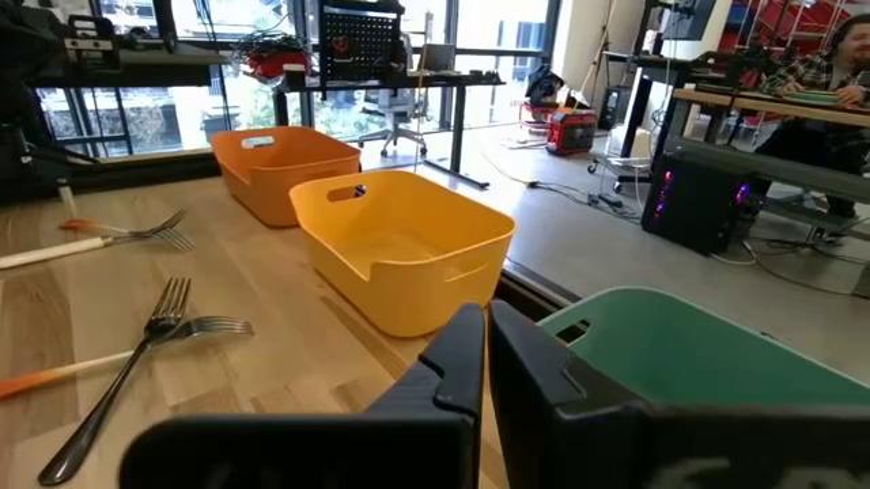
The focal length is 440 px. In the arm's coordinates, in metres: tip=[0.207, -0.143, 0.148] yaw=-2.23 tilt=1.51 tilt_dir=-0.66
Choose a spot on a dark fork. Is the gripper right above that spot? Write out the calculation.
Dark fork: at (165, 319)
Where the gripper would land: below the picture
Error right in the picture: about -0.226 m
Error up in the picture: about 0.203 m
Picture right, in the arm's axes = (cos(yaw), sin(yaw)) = (cos(-2.23), sin(-2.23)) = (-0.612, -0.790)
Picture up, in the arm's axes = (-sin(yaw), cos(yaw)) = (0.790, -0.612)
Move = error right * picture right + error up * picture up = -0.226 * (-0.612, -0.790) + 0.203 * (0.790, -0.612) = (0.299, 0.054) m
Goal = tip + move = (0.207, -0.143) + (0.299, 0.054) = (0.506, -0.089) m
Length of the move = sqrt(0.299^2 + 0.054^2) = 0.304 m
Lined up (within 0.02 m)? 0.304 >= 0.02, so no
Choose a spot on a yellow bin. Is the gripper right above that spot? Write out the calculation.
Yellow bin: at (409, 243)
Where the gripper would land: below the picture
Error right in the picture: about -0.040 m
Error up in the picture: about 0.364 m
Picture right, in the arm's axes = (cos(yaw), sin(yaw)) = (cos(-2.23), sin(-2.23)) = (-0.612, -0.790)
Picture up, in the arm's axes = (-sin(yaw), cos(yaw)) = (0.790, -0.612)
Move = error right * picture right + error up * picture up = -0.040 * (-0.612, -0.790) + 0.364 * (0.790, -0.612) = (0.312, -0.191) m
Goal = tip + move = (0.207, -0.143) + (0.312, -0.191) = (0.519, -0.334) m
Length of the move = sqrt(0.312^2 + (-0.191)^2) = 0.366 m
Lined up (within 0.02 m)? 0.366 >= 0.02, so no
